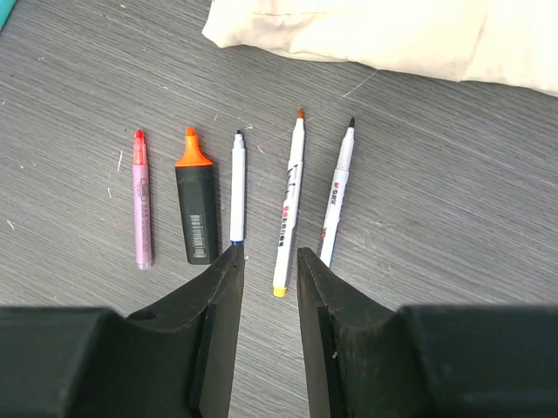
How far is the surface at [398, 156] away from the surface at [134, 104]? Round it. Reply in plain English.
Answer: The 3D distance between the surface at [398, 156] and the surface at [134, 104] comes to 8 in.
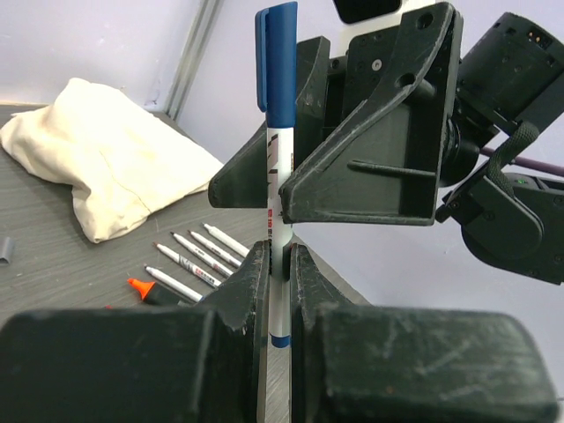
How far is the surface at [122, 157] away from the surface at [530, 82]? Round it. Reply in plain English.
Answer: The 3D distance between the surface at [122, 157] and the surface at [530, 82] comes to 19 in.
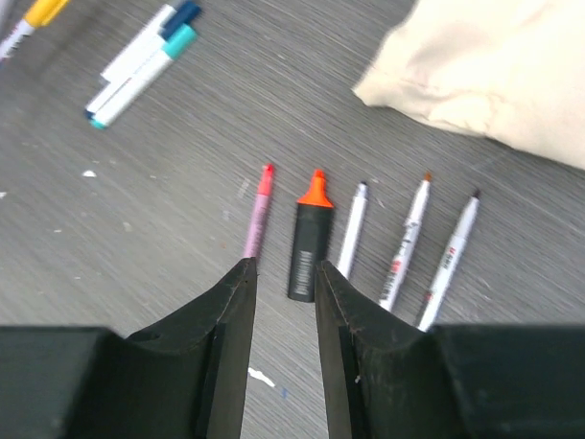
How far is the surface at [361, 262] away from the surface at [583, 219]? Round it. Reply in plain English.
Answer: The 3D distance between the surface at [361, 262] and the surface at [583, 219] comes to 6 in.
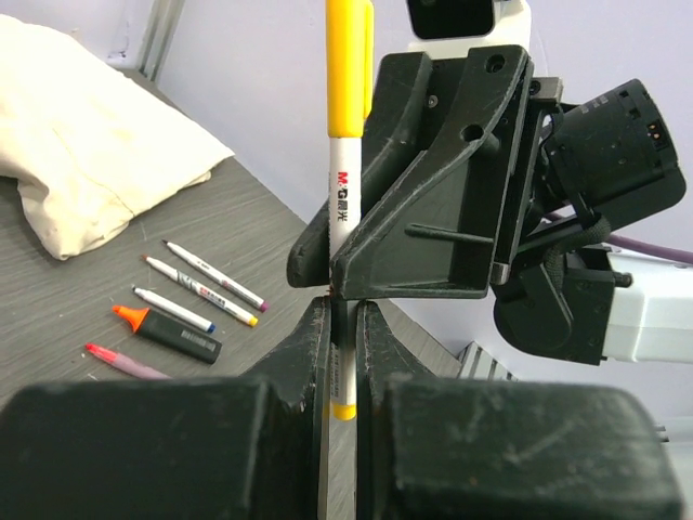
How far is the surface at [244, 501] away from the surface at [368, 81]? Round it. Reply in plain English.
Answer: The 3D distance between the surface at [244, 501] and the surface at [368, 81] comes to 5 in.
